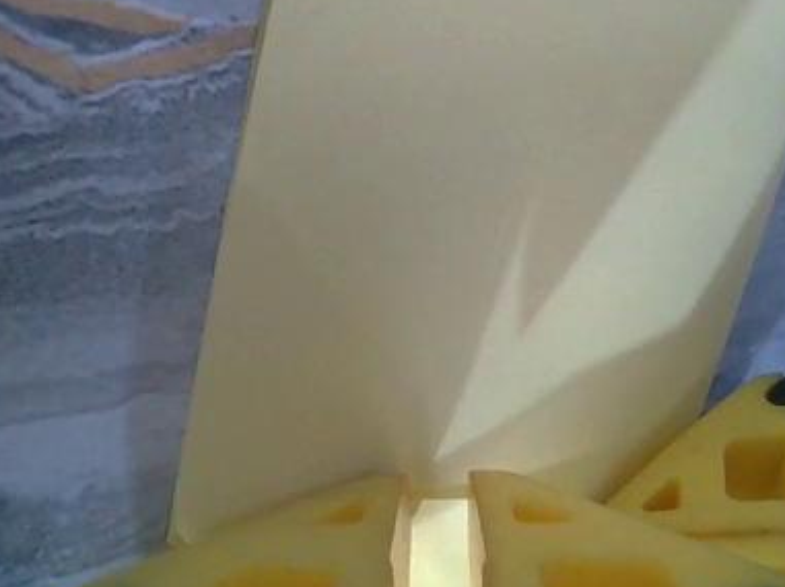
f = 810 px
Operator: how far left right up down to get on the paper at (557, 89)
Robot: Right by 0.014 metres / up by 0.045 metres.
